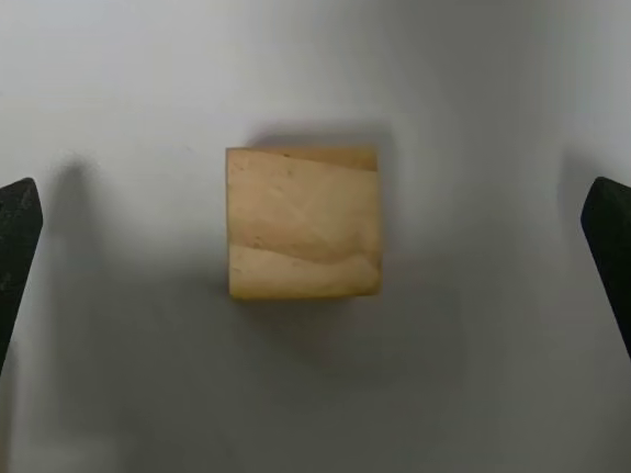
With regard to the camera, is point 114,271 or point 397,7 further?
point 397,7

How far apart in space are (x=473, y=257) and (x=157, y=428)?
7.8 cm

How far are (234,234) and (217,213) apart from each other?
2.9 cm

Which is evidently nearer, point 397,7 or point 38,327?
point 38,327

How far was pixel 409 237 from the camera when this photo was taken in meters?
0.160

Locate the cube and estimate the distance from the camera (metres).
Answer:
(304, 223), 0.126 metres

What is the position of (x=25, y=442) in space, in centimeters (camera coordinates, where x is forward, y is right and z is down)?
(13.6, -5.7, 4.1)

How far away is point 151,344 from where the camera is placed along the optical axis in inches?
5.69

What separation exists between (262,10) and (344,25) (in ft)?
0.061

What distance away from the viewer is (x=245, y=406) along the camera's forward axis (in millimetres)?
148

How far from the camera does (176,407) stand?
0.474 feet

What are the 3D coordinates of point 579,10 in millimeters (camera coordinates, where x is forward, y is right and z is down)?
(177, 62, -54)

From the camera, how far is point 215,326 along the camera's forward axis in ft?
0.486

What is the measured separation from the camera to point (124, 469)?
0.141m

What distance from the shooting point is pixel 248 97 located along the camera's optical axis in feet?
0.510

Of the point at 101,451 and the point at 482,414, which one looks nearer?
the point at 101,451

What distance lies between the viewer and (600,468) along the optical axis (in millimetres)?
166

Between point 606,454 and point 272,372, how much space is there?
0.079 m
